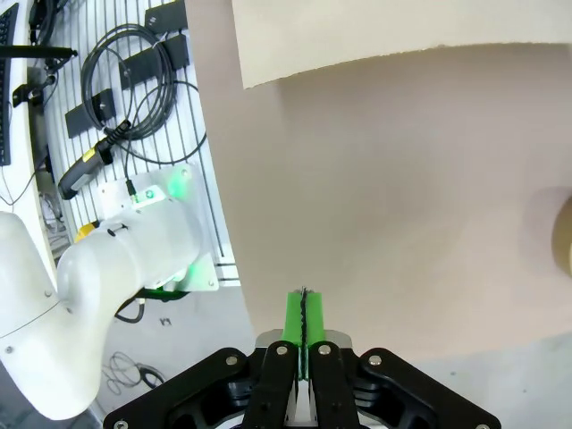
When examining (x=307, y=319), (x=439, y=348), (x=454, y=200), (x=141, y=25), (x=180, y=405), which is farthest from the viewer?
(x=141, y=25)

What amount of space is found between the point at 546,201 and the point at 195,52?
1.507 feet

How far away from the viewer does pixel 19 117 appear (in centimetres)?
54.8

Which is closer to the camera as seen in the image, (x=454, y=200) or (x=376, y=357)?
(x=376, y=357)

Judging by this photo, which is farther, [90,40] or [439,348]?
[90,40]

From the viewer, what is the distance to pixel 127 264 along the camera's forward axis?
0.407 m

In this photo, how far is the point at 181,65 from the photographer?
1.616ft

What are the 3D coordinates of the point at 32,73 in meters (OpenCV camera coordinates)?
(-0.645, -0.378, 0.568)

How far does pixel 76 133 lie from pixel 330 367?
28.21 inches

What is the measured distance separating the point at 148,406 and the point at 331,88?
1.076ft

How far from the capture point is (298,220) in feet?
1.231

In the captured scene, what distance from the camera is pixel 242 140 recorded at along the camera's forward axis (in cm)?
36.4

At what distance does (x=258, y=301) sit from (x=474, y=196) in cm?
29.8

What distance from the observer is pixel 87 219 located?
0.647 m

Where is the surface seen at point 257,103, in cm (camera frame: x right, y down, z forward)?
(-3.3, -13.5, 34.8)

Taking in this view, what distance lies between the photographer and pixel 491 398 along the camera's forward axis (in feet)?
3.943

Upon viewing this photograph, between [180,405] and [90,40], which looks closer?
[180,405]

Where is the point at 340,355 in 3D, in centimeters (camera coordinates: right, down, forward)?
(1.7, 4.3, 9.8)

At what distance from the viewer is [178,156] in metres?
0.552

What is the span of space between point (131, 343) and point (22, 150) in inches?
51.24

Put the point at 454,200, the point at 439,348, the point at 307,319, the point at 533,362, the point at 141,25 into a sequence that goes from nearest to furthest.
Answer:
the point at 307,319 → the point at 454,200 → the point at 439,348 → the point at 141,25 → the point at 533,362

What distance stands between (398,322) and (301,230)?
0.170 meters

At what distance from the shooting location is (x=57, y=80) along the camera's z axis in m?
0.570
